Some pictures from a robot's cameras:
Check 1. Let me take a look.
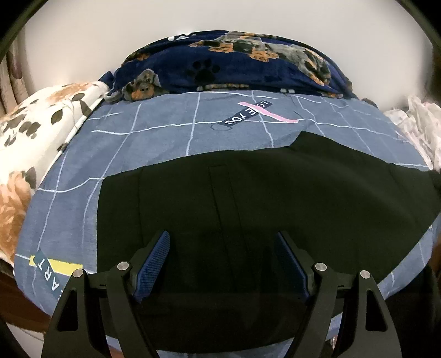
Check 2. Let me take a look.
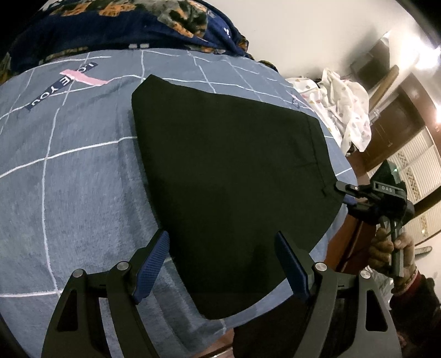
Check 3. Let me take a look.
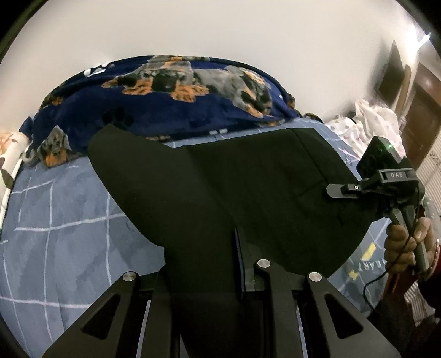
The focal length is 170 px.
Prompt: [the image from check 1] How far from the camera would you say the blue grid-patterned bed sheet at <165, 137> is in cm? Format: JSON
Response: {"answer_cm": 24.8}

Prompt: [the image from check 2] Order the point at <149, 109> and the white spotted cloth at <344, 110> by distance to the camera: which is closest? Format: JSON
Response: {"answer": "point at <149, 109>"}

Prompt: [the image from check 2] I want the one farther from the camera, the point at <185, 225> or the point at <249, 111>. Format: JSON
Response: {"answer": "point at <249, 111>"}

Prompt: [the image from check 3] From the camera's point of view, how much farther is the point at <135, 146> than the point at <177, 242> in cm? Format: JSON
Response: {"answer_cm": 3.4}

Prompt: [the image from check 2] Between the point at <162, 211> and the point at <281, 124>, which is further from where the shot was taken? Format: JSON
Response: {"answer": "point at <281, 124>"}

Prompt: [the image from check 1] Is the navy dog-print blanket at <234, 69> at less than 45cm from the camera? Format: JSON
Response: {"answer": true}

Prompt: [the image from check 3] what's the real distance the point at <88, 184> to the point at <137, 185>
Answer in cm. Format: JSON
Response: {"answer_cm": 19.5}

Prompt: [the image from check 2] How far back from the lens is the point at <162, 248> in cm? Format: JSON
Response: {"answer_cm": 9.6}

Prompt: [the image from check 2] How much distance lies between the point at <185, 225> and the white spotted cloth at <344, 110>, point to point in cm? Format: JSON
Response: {"answer_cm": 107.9}

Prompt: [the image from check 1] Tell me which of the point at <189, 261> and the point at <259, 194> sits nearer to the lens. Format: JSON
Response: {"answer": "point at <189, 261>"}

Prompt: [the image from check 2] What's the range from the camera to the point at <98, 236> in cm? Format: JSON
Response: {"answer_cm": 10.3}

